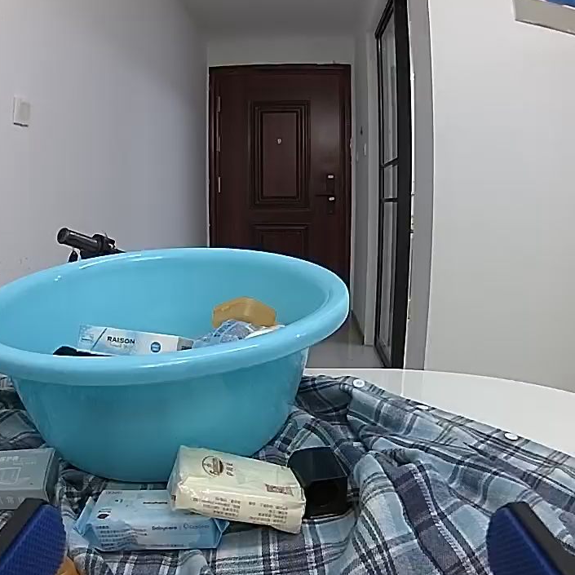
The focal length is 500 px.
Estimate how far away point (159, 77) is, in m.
2.538
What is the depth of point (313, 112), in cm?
385.3
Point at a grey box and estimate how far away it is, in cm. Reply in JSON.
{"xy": [8, 479], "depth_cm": 30.0}
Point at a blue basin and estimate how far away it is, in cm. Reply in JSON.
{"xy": [145, 417], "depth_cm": 29.5}
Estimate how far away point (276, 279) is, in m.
0.471
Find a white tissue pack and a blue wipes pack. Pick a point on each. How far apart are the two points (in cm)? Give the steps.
White tissue pack: at (239, 488), depth ~ 27.4 cm
Blue wipes pack: at (145, 524), depth ~ 26.2 cm
Offset in the image plane ~ 5.6 cm
Depth offset = 27.4 - 26.2 = 1.2 cm
Straight-line distance = sqrt(offset in the image plane**2 + depth offset**2) = sqrt(5.6**2 + 1.2**2) = 5.7 cm
